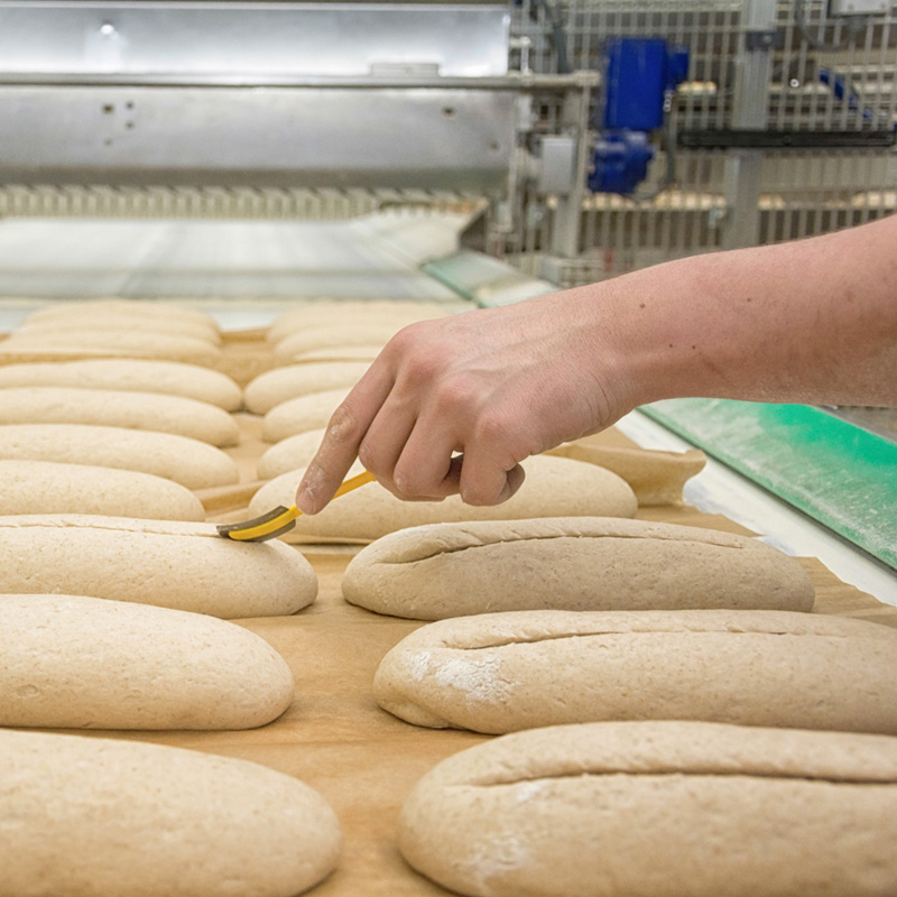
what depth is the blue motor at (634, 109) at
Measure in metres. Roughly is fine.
2.79 m
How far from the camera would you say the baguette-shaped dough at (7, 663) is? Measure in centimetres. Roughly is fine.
101 cm
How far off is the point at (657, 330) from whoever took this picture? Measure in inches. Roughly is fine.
39 in
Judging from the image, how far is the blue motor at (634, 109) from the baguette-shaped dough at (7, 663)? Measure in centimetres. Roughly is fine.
204 cm
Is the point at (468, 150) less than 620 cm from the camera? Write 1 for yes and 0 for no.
1
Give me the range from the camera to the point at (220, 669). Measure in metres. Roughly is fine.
1.01 m
